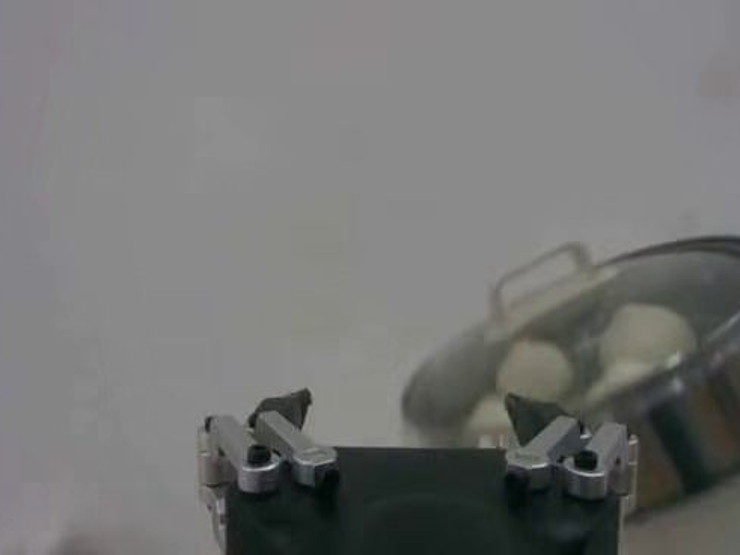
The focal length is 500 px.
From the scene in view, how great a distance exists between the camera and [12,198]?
2.154 ft

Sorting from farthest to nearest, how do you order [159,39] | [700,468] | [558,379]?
1. [159,39]
2. [558,379]
3. [700,468]

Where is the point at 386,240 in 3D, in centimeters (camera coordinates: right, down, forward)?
(2.4, -5.1, 69.3)

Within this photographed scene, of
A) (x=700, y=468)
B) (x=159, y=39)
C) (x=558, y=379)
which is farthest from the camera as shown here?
(x=159, y=39)

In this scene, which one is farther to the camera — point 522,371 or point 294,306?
point 294,306

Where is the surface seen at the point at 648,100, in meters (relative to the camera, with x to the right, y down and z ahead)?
(0.399, -0.253, 0.689)

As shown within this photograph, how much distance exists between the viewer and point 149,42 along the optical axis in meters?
0.662

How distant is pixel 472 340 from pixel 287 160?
363 mm

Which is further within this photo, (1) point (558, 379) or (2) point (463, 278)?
(2) point (463, 278)

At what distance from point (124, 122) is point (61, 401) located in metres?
0.377

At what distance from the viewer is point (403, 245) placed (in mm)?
695

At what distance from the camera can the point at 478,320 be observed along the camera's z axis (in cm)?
70.5

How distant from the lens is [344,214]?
688 millimetres

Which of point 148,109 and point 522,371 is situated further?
point 148,109

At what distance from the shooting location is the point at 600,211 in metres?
0.695

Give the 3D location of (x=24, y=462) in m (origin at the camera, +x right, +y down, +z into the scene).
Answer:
(-0.454, 0.243, 0.664)

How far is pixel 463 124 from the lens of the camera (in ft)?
2.290

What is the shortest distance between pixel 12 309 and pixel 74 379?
0.119 metres

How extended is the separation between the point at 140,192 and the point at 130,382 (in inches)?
9.96

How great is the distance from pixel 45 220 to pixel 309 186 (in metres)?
0.345

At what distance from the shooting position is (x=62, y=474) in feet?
2.191

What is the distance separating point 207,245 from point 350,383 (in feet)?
0.890

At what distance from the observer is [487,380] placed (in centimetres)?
45.3
